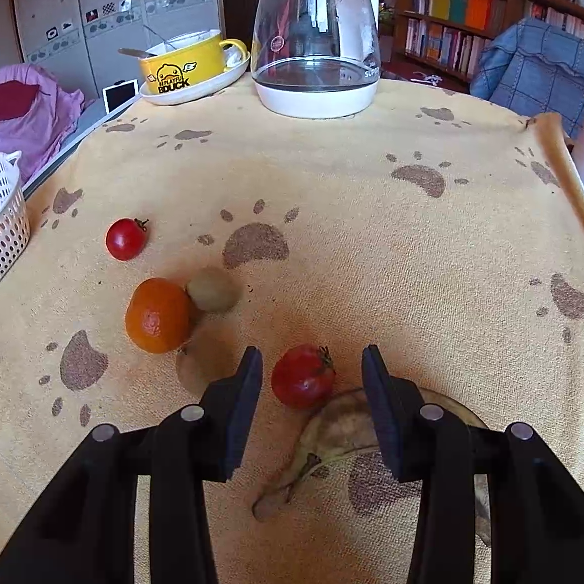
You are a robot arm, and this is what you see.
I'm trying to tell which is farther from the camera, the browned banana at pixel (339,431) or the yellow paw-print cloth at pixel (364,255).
The yellow paw-print cloth.

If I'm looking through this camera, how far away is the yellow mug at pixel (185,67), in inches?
13.0 inches.

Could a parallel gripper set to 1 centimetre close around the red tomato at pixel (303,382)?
No.

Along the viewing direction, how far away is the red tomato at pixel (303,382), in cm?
12.7 centimetres.

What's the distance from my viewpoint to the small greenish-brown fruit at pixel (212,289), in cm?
15.8 centimetres.

